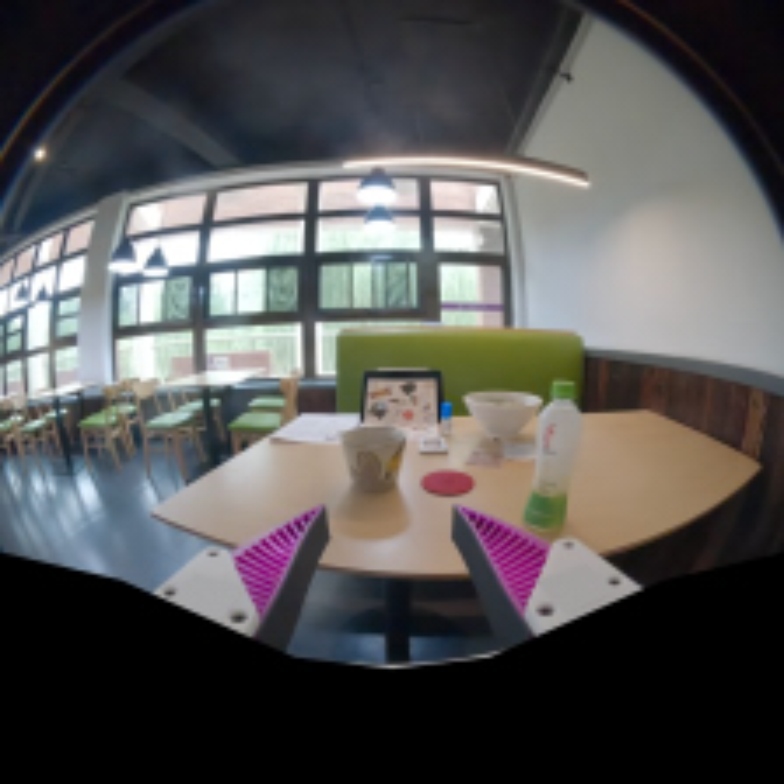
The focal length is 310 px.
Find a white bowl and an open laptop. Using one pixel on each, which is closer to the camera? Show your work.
White bowl: at (505, 414), depth ≈ 64.3 cm
Open laptop: at (404, 400), depth ≈ 91.4 cm
Depths: 64.3 < 91.4
Answer: white bowl
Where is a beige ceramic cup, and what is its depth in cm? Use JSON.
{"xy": [376, 453], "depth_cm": 44.9}
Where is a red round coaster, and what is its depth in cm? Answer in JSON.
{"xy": [449, 481], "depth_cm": 49.6}
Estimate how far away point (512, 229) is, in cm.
292.3
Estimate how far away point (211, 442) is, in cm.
213.3
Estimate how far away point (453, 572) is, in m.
0.274
